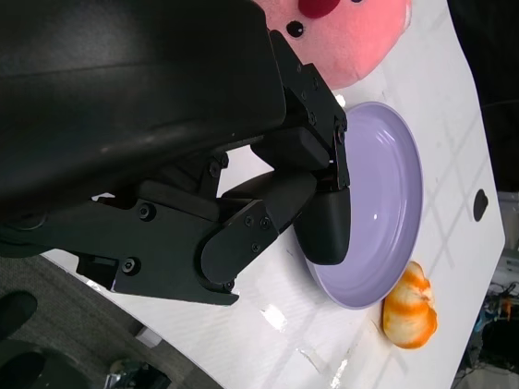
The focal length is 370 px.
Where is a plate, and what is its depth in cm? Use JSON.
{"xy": [385, 199], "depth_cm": 41.5}
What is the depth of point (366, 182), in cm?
38.6
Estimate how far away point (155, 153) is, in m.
0.066
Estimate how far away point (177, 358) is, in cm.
104.2
